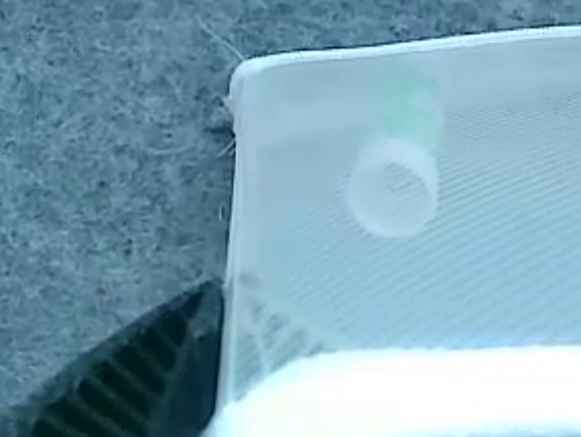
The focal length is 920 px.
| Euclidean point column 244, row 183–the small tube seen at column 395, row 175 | 4.3 cm |
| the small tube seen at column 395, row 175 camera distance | 24.5 cm |
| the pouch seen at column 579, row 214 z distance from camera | 24.5 cm |
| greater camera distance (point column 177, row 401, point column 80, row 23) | point column 80, row 23 |
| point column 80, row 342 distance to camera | 26.6 cm |
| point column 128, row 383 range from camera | 11.0 cm |
